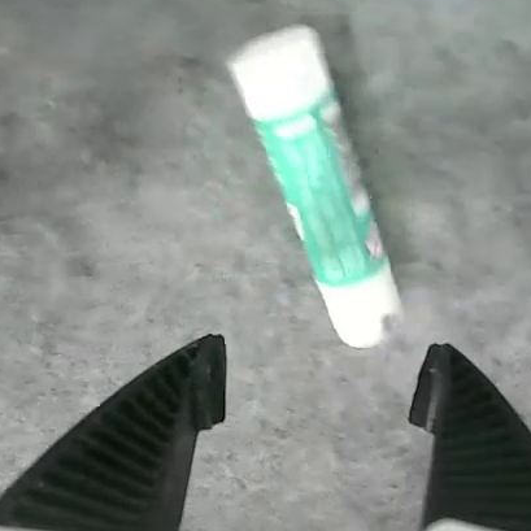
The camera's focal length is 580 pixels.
[request] I need the width of the green-and-white tube.
[A] 20 mm
[B] 79 mm
[C] 10 mm
[D] 40 mm
[reply] A
[request] What would the green-and-white tube measure tip to tip?
[A] 131 mm
[B] 92 mm
[reply] B
